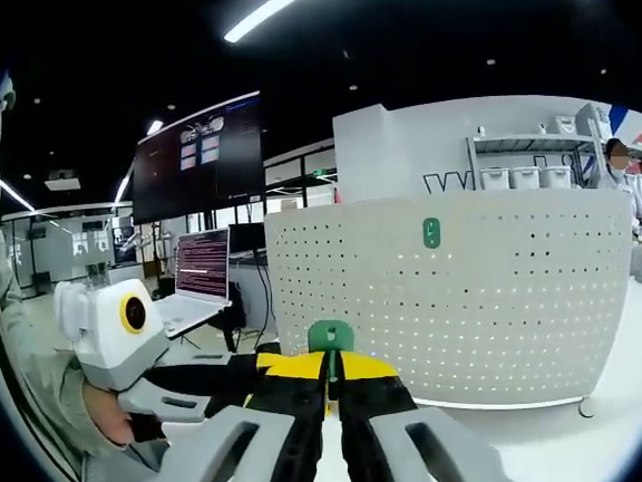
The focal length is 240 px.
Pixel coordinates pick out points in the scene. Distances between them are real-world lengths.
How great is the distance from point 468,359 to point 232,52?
2733 mm

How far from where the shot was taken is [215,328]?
8.136 ft

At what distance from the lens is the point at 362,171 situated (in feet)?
9.18

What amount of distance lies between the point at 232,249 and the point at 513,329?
2.93 m

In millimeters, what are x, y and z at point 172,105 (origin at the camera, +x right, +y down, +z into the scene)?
(-1849, -1668, 2126)

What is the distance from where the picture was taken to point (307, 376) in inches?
3.10

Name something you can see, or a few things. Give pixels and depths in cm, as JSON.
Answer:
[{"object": "board", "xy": [514, 301], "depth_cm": 24.4}]

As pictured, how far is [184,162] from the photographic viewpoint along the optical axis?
0.65 m

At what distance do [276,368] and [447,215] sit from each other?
30.1cm

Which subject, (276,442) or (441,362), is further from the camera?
(441,362)

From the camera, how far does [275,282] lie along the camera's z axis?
0.51 metres

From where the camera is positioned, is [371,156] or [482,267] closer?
[482,267]

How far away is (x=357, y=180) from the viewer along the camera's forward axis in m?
2.85

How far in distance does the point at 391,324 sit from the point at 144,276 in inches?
191.71

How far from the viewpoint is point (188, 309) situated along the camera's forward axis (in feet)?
2.14

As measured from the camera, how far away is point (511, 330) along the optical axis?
0.25 meters

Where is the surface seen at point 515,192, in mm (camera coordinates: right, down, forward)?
(261, -66, 233)

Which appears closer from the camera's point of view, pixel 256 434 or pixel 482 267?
pixel 256 434
